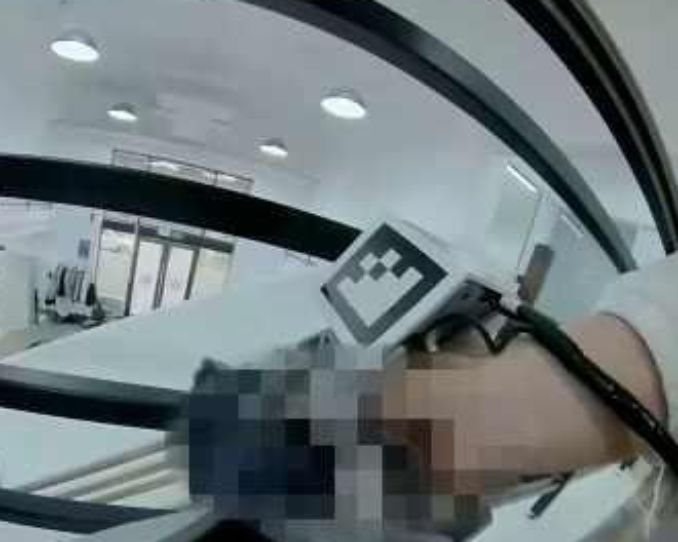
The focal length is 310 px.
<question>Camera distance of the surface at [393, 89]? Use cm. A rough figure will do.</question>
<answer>484</answer>
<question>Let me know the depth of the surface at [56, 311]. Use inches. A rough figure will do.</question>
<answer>210</answer>
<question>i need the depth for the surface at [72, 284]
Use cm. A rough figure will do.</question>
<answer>547</answer>
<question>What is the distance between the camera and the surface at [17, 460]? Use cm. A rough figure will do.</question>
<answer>108</answer>
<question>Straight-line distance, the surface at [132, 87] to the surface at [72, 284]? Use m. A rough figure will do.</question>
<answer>4.53</answer>
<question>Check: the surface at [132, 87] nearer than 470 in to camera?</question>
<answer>Yes.</answer>
